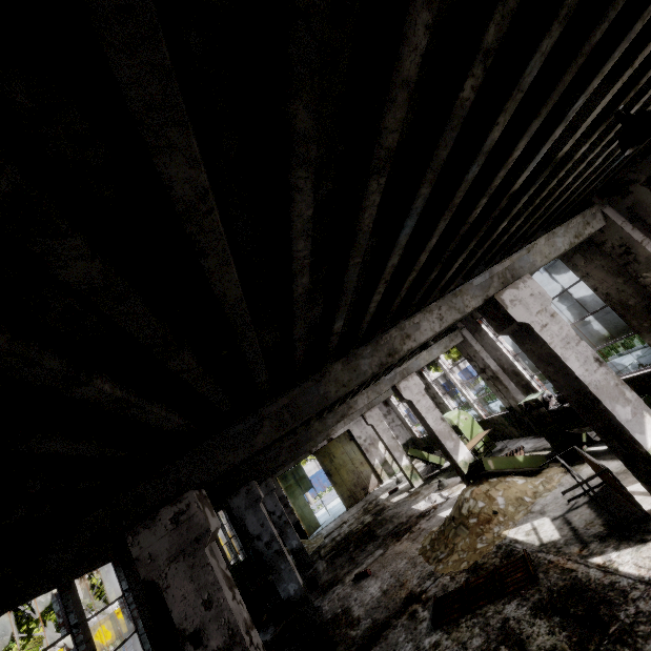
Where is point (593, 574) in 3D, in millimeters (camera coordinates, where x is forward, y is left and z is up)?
(4757, -3797, -3535)

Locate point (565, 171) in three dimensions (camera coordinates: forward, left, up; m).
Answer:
(4.43, -3.12, 1.99)

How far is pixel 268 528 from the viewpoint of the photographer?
905cm

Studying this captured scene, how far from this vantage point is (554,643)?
4.17m

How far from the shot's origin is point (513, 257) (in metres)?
5.75

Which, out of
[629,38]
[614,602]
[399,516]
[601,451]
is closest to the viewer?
[629,38]

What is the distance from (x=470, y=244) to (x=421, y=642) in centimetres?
657

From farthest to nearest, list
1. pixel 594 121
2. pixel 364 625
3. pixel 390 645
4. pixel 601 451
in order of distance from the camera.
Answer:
pixel 601 451 → pixel 364 625 → pixel 390 645 → pixel 594 121

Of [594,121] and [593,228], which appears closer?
[594,121]

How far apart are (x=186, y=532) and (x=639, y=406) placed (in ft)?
20.8

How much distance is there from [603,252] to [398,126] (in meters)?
7.53

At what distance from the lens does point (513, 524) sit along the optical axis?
7247 mm

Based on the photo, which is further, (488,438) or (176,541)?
(488,438)

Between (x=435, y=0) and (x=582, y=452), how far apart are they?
7599mm

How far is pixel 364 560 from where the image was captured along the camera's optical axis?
10886 mm

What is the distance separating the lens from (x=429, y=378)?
53.6ft

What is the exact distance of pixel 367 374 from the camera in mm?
4900

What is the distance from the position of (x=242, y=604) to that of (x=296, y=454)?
11.8 metres

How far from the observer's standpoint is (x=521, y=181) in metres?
3.49

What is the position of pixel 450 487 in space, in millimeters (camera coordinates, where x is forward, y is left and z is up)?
(12146, -4532, -5879)

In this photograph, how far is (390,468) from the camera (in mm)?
21337

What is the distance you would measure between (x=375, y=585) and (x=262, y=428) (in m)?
7.22

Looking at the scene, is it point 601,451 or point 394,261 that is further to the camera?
point 601,451
